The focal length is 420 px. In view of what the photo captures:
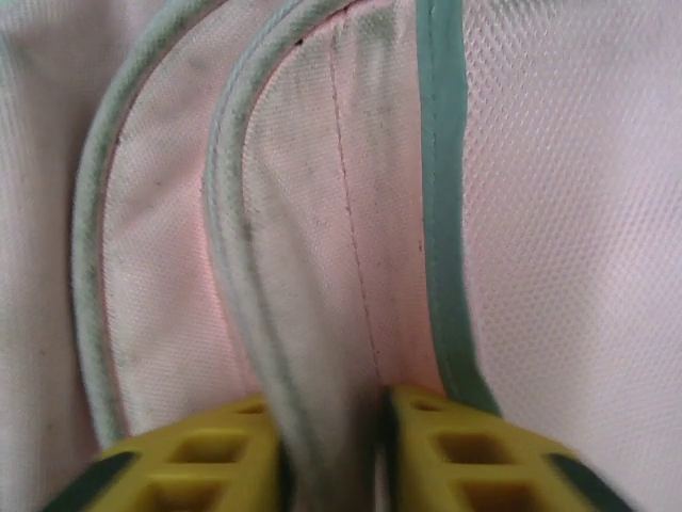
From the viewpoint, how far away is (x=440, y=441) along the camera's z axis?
0.230ft

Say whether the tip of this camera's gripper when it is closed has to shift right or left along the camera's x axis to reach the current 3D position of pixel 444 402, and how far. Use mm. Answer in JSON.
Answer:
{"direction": "right", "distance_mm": 20}

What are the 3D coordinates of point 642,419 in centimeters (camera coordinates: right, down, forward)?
(6.9, 3.8, 9.4)

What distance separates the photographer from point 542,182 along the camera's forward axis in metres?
0.086

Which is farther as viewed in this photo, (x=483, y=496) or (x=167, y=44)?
(x=167, y=44)

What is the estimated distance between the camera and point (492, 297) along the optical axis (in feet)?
0.292

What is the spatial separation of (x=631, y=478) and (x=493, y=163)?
78 millimetres

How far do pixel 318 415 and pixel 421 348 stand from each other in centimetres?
2.7

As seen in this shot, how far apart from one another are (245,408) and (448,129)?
0.067 meters

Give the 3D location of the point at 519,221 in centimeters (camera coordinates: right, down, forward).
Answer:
(3.7, -0.7, 8.6)

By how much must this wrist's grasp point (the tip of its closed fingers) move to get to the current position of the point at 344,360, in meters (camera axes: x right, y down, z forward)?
(0.001, -0.013, -0.009)

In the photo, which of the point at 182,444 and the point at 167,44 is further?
the point at 167,44

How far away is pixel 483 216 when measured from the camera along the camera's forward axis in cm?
8.6

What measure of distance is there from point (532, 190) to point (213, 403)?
0.271 ft

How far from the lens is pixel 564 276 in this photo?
88 millimetres

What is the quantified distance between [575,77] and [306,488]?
97 millimetres

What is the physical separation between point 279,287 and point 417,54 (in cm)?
5.3

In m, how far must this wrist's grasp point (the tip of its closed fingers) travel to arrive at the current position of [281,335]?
0.027

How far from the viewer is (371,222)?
87 mm

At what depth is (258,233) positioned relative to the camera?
7.8cm

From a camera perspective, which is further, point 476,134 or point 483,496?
point 476,134

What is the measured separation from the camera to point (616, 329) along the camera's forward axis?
0.296 feet

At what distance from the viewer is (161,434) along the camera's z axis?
0.069 meters

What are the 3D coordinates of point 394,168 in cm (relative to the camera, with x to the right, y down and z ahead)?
(1.1, -1.7, 8.5)
